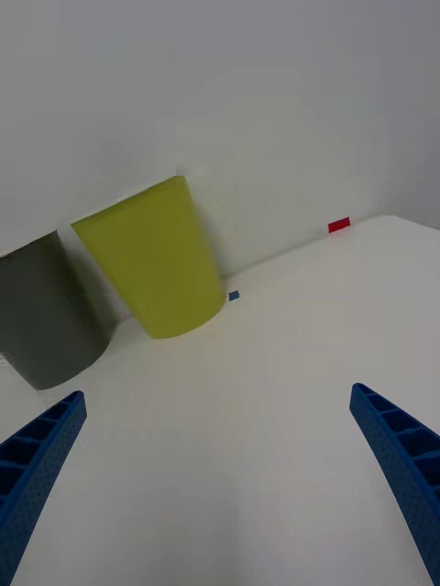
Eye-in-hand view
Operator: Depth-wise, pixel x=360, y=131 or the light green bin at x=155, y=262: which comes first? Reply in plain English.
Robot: In the comparison between pixel x=360, y=131 and the light green bin at x=155, y=262, the closer to the camera is the light green bin at x=155, y=262.
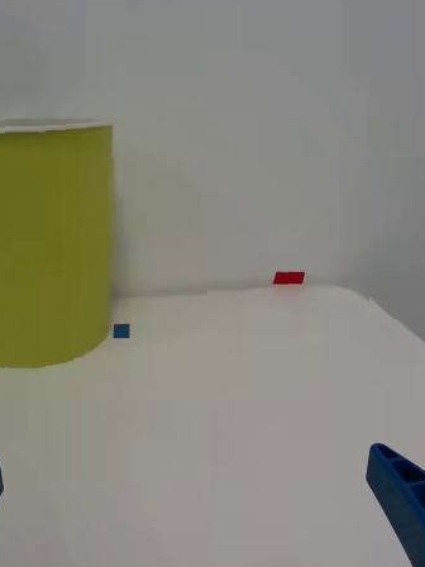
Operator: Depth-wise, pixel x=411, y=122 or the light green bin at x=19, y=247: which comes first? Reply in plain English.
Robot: In the comparison between pixel x=411, y=122 and the light green bin at x=19, y=247, the closer to the camera is the light green bin at x=19, y=247.
